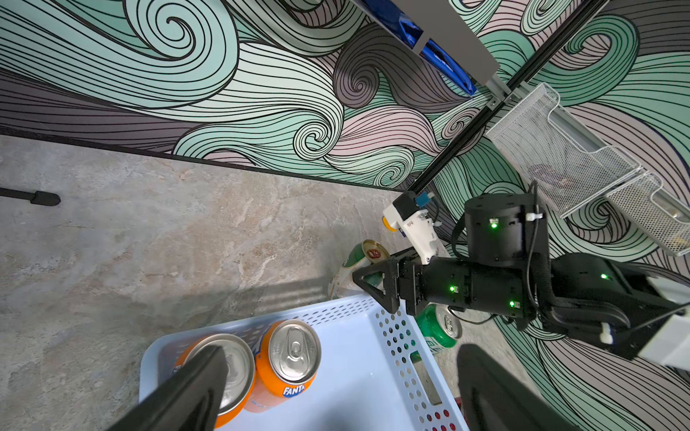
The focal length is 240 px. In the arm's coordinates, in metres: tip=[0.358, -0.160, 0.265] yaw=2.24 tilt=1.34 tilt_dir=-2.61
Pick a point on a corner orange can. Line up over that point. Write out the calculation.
Corner orange can: pixel (240, 367)
Spot straight below the gripper: below the image
Offset right in the image ~ -0.014 m
Offset up in the image ~ 0.034 m
Image right, in the arm's axes = (cos(yaw), sin(yaw)) = (cos(2.24), sin(2.24)) = (-0.620, 0.784)
Image up, in the arm's axes = (-sin(yaw), cos(yaw)) = (-0.784, -0.620)
Move = offset right * image right + offset up * image up = -0.014 * (-0.620, 0.784) + 0.034 * (-0.784, -0.620) = (-0.018, -0.032) m
Goal = tip + move = (0.358, -0.160) + (-0.018, -0.032) = (0.340, -0.192) m
Distance to move = sqrt((-0.018)**2 + (-0.032)**2) = 0.037 m
Lined up before moving (within 0.02 m)? 0.037 >= 0.02, so no
